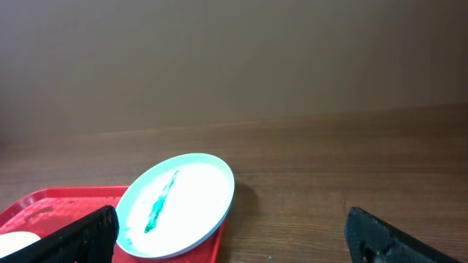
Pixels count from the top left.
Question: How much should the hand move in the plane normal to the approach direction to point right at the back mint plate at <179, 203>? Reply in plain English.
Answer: Move 8.0 centimeters to the left and 17.5 centimeters down.

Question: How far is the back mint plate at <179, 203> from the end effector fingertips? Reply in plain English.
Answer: Estimated at 28.1 centimeters.

